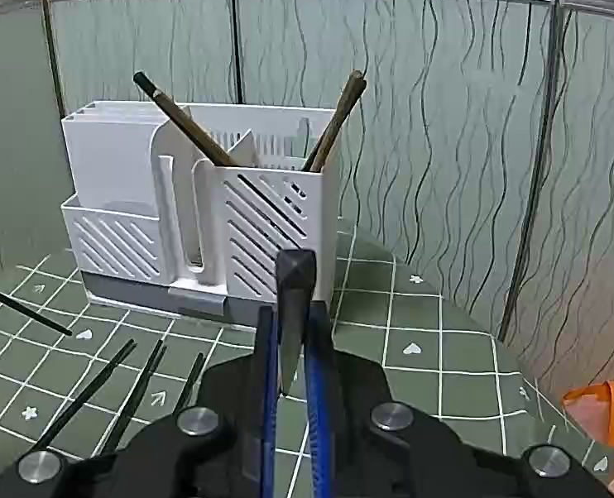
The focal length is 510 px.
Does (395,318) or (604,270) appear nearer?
(395,318)

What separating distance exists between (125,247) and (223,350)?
124 mm

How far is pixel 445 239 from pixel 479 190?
0.096m

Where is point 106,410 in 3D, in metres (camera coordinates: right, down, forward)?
(-0.157, 0.131, 0.368)

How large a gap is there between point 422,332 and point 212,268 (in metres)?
0.195

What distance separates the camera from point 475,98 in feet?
1.982

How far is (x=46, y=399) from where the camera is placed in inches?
14.62

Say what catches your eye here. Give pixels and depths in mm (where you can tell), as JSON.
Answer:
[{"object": "green checked table", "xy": [410, 392]}, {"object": "white utensil holder", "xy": [200, 210], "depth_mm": 392}]

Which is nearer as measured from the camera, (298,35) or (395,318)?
(395,318)

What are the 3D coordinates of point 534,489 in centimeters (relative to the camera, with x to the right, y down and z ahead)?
(3.5, 3.7, 6.6)

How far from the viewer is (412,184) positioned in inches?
27.80

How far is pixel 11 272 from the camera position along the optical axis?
20.25 inches

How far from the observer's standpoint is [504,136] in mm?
612

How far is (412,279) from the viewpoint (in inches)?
20.26

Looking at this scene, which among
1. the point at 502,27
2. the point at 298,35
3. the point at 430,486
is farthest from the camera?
the point at 298,35

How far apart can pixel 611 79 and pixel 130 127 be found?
0.529m

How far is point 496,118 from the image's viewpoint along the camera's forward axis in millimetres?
605

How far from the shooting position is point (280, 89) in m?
0.718
